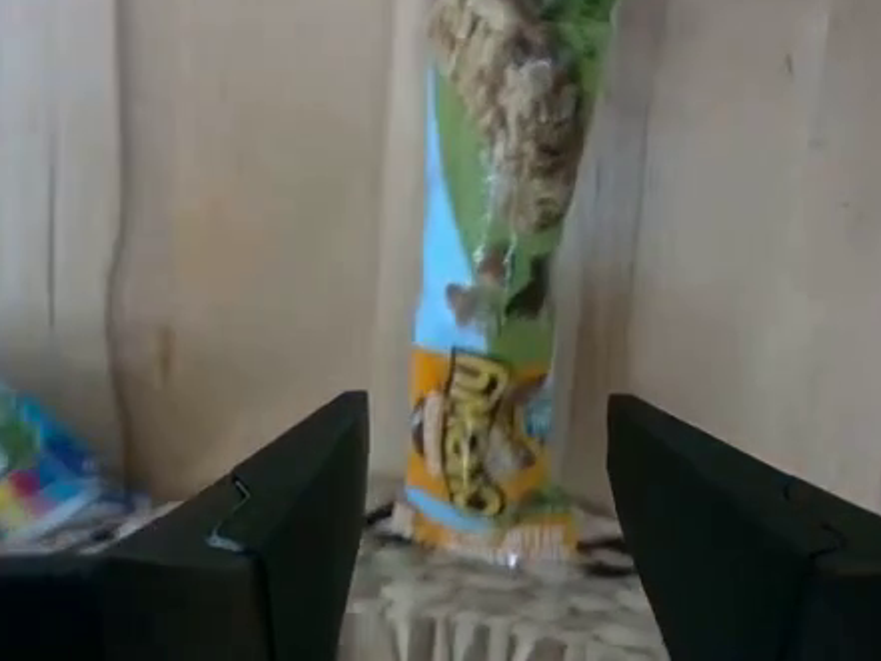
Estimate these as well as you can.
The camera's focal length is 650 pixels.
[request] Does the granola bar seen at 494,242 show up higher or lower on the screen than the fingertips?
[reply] higher
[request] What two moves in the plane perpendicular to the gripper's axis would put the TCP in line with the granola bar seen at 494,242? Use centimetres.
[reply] 0.1 cm right, then 2.8 cm up
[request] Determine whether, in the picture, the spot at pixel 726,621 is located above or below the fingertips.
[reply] below
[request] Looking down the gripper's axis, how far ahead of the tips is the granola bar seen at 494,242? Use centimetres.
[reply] 1.3 cm
